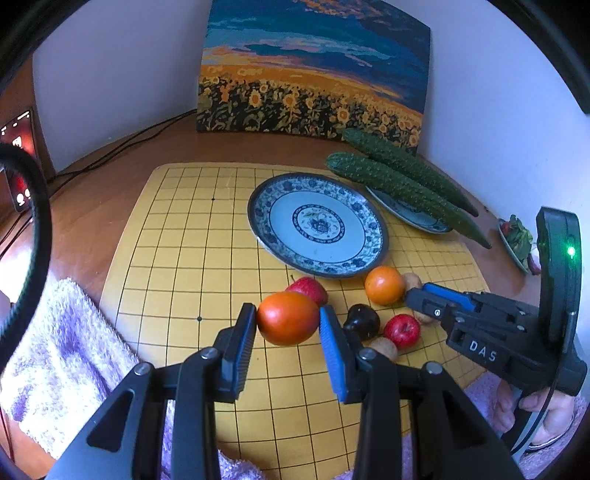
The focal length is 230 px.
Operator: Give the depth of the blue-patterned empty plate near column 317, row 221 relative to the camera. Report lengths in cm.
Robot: The range from the camera to the blue-patterned empty plate near column 317, row 221 is 23.5 cm.
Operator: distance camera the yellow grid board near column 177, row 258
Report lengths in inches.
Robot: From where the picture was taken, the yellow grid board near column 177, row 258 is about 7.1 in away.
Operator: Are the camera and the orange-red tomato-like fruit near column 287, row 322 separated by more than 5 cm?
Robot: yep
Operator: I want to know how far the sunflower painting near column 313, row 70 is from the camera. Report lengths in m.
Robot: The z-distance from the camera to the sunflower painting near column 313, row 70 is 0.318 m.
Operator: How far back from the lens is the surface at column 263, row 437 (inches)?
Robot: In camera coordinates, the surface at column 263, row 437 has a depth of 4.3 in.
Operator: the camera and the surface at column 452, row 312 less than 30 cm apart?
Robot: yep
